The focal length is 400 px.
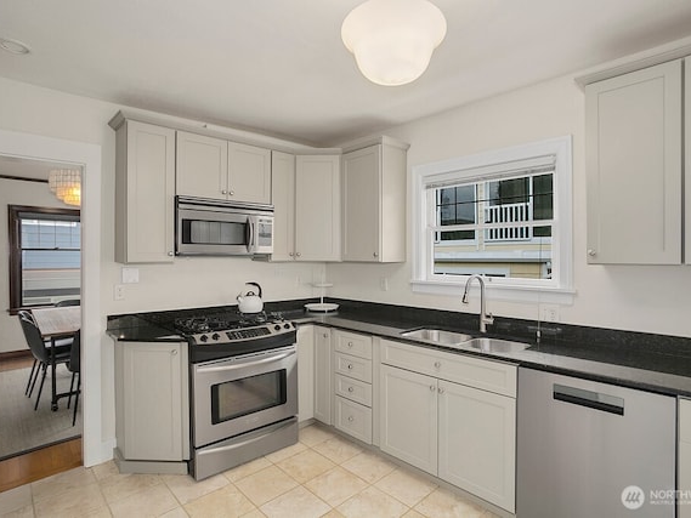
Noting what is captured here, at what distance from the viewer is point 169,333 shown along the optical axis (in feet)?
9.01

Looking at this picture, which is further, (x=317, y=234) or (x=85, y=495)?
(x=317, y=234)

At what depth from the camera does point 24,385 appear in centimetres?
440

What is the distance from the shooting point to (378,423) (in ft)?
9.19

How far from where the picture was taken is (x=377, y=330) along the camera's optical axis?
2.88m

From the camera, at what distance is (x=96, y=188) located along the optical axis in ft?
9.25

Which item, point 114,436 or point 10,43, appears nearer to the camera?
point 10,43

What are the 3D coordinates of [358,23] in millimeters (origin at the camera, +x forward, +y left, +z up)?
(1436, -48, 837)

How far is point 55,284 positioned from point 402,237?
5228 millimetres

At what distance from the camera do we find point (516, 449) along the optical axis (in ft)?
6.76

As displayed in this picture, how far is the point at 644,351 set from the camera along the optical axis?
2146 mm

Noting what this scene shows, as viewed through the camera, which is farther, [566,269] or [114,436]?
[114,436]

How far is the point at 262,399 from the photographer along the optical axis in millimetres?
2928

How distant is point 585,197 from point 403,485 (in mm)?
2034

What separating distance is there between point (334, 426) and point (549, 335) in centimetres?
173

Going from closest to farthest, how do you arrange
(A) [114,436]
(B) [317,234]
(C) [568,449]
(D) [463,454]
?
(C) [568,449] < (D) [463,454] < (A) [114,436] < (B) [317,234]

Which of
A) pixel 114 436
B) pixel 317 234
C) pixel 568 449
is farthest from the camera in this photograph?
pixel 317 234

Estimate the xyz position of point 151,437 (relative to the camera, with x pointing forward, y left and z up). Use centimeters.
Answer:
(264, 126, -116)

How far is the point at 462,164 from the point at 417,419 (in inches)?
71.5

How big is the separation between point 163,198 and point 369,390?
6.52 feet

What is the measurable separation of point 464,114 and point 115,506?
3355 millimetres

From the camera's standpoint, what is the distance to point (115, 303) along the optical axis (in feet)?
9.58

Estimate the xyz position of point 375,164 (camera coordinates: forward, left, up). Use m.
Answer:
(3.26, -0.25, 0.76)
